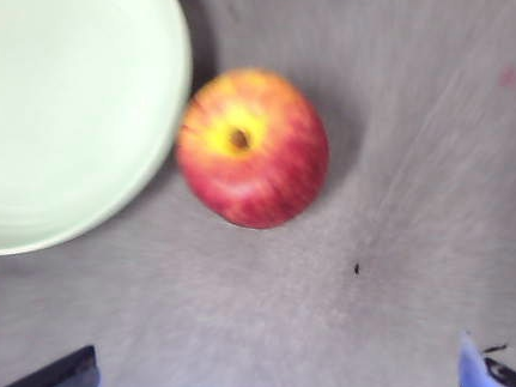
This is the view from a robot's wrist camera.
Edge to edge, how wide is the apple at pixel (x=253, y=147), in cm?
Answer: 7
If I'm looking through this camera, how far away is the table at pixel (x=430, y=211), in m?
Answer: 0.29
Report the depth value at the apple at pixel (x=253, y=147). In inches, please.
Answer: 9
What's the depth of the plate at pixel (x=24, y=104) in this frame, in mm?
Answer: 312
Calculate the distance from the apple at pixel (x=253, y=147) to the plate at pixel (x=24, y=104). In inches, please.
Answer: 6
